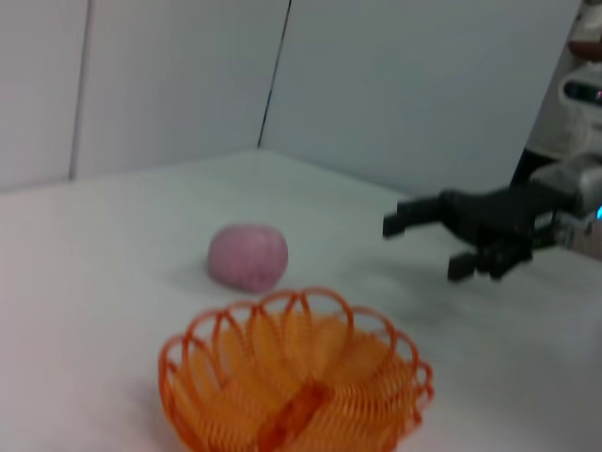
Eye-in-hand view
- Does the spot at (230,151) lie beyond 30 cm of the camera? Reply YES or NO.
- YES
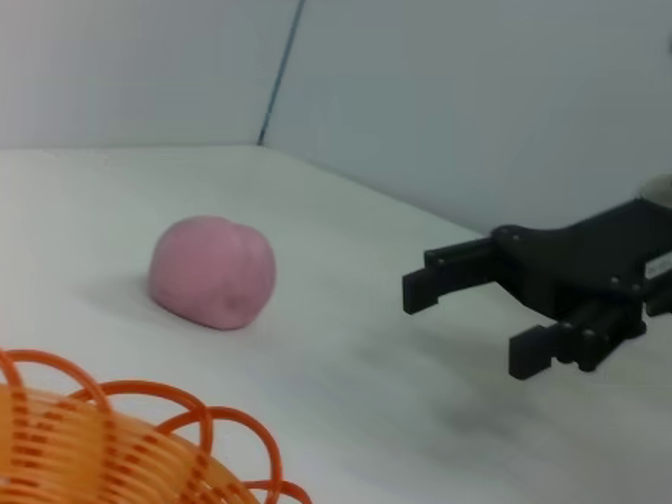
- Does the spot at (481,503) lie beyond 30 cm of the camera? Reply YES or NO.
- YES
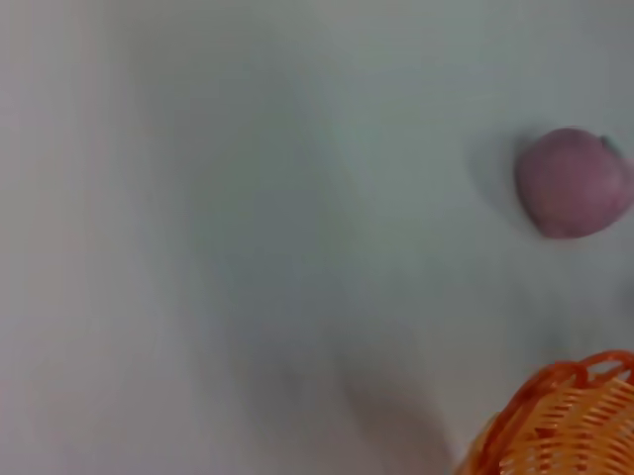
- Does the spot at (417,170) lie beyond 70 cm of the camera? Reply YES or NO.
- NO
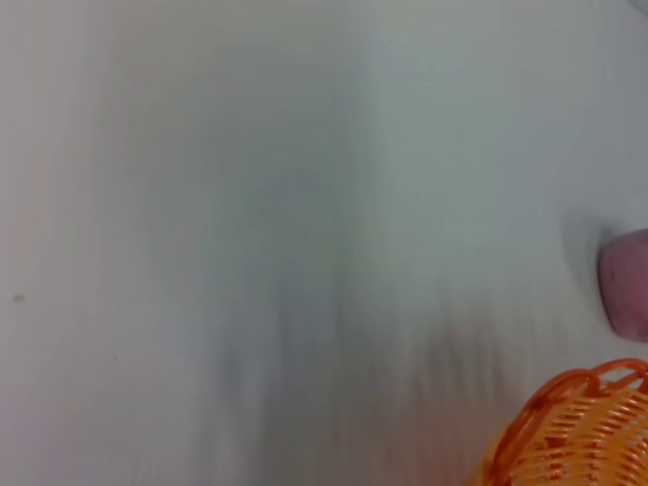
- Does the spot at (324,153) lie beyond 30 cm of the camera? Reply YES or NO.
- NO
